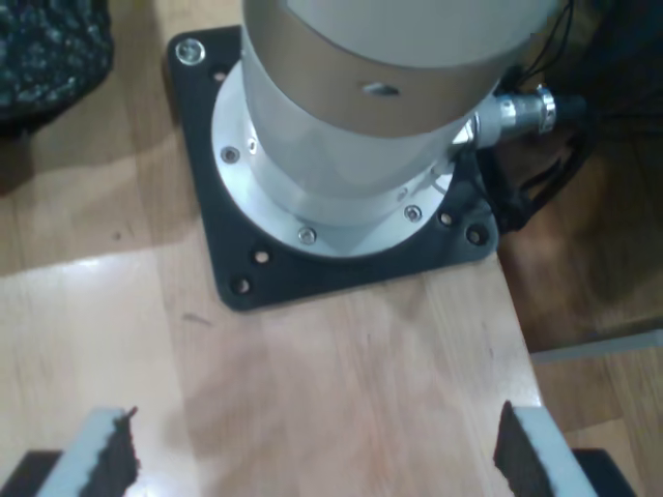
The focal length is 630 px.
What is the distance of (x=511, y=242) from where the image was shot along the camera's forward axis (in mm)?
1116

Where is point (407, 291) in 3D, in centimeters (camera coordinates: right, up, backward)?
(3.8, -1.9, -32.0)

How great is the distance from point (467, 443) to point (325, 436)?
0.07 meters

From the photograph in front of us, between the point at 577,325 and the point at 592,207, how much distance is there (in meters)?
0.22

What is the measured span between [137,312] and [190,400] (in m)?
0.05

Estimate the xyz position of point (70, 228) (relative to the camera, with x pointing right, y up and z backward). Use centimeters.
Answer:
(-12.3, 1.2, -30.0)

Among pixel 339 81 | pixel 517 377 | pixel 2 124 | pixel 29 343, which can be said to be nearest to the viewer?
pixel 339 81

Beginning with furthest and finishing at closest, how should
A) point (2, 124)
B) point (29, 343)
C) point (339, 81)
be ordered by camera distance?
point (29, 343), point (2, 124), point (339, 81)

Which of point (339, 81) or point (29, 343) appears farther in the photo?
point (29, 343)

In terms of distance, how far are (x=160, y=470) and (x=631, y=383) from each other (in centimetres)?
101.1

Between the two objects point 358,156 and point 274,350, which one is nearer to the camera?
point 358,156

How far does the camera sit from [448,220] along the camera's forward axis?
0.33 meters

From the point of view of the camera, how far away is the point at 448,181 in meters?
0.32

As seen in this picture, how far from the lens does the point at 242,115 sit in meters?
0.30

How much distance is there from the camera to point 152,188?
12.19 inches

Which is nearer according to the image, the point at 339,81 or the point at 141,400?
the point at 339,81

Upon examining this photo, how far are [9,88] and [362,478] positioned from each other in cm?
21.8

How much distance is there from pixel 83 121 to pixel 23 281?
82mm

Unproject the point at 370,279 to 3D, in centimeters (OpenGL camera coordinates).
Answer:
(1.9, -1.3, -31.6)

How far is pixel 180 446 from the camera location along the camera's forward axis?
287 millimetres

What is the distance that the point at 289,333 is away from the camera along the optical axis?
0.31 m

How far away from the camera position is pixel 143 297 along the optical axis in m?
0.30

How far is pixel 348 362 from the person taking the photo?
0.31m
